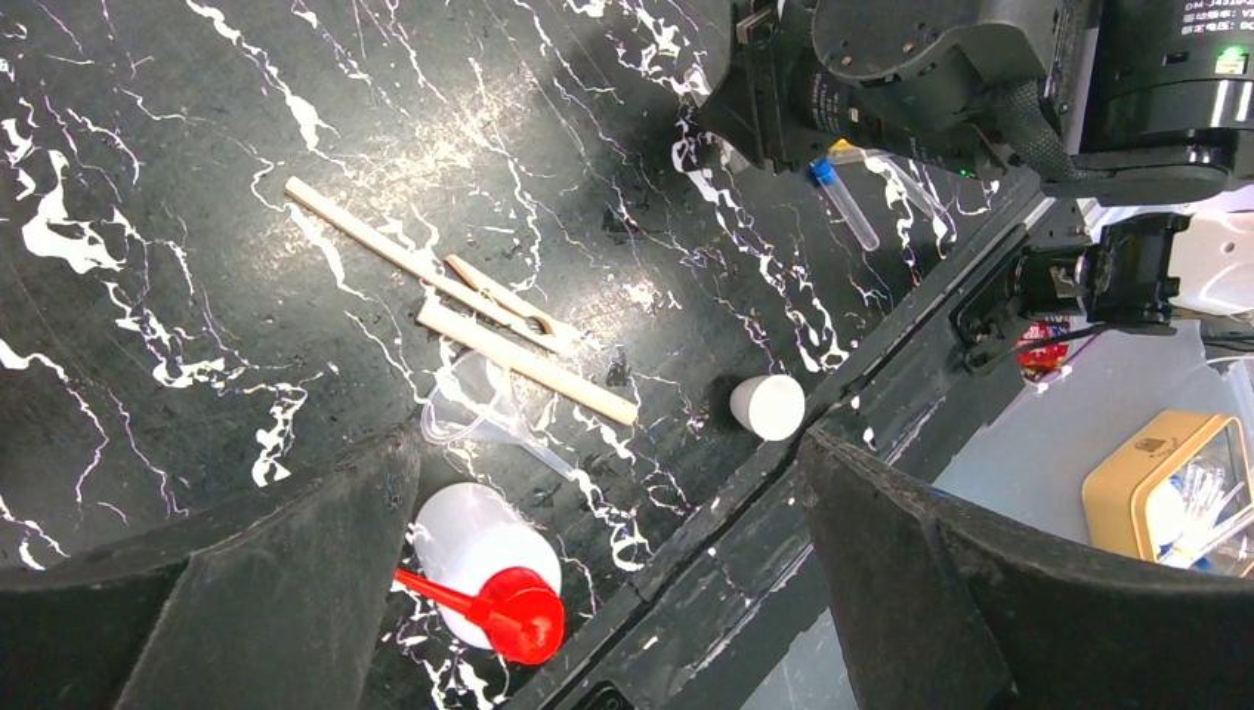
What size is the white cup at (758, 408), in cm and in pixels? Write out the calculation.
Physical size ≈ 4.9 cm
Endpoints: (732, 408), (803, 408)
Apparent size = 803 - 732 = 71 px
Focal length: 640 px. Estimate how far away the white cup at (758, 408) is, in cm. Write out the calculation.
Depth = focal length * physical size / apparent size = 640 * 4.9 / 71 = 44.2 cm
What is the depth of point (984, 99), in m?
0.237
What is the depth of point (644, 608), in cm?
45.0
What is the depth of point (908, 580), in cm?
9.5
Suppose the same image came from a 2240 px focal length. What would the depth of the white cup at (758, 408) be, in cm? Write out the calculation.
Depth = focal length * physical size / apparent size = 2240 * 4.9 / 71 = 154.6 cm
